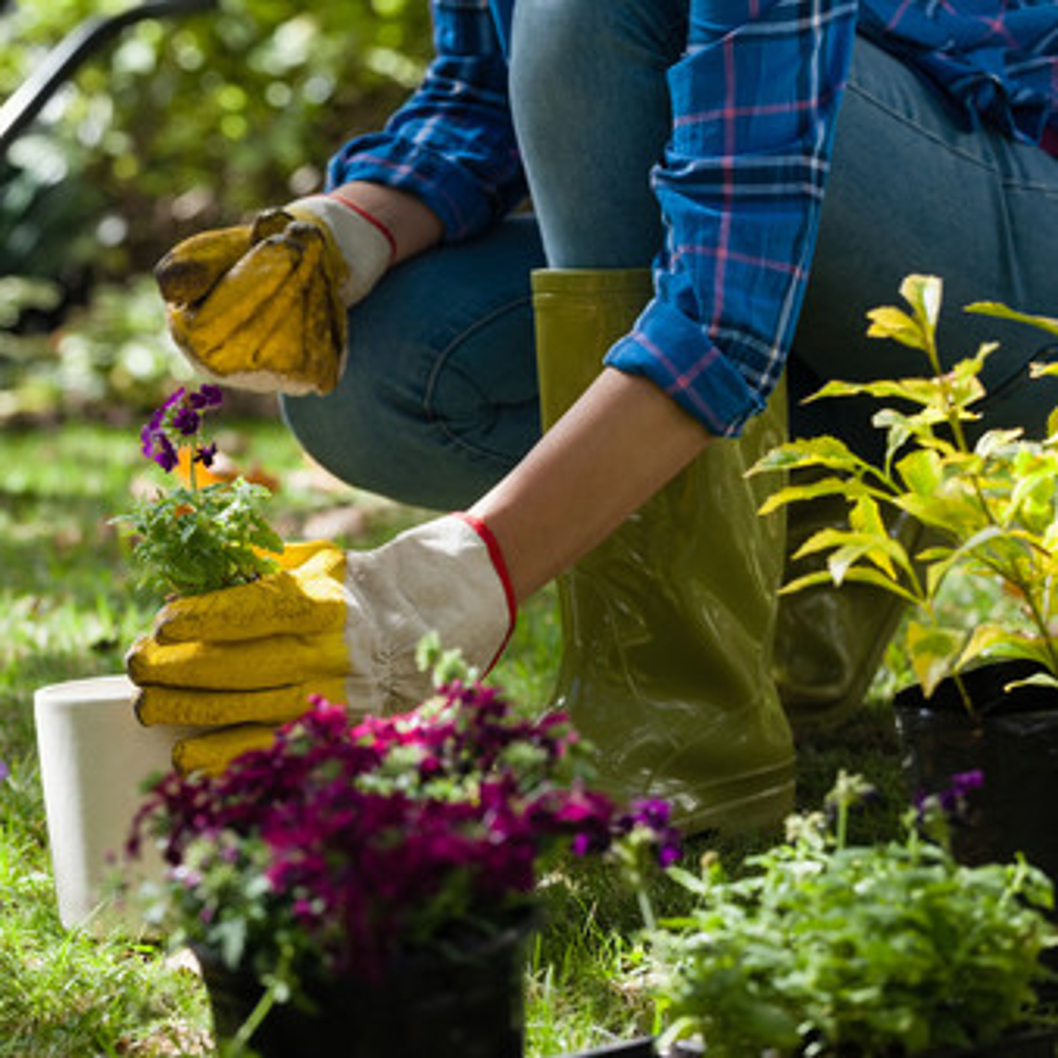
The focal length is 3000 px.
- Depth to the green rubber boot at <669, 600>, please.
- 178.4 cm.
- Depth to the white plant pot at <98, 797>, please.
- 158.2 cm.
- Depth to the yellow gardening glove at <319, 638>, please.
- 153.1 cm.
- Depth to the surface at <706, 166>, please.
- 159.8 cm.
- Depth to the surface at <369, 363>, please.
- 198.3 cm.
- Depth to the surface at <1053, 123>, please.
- 188.2 cm.
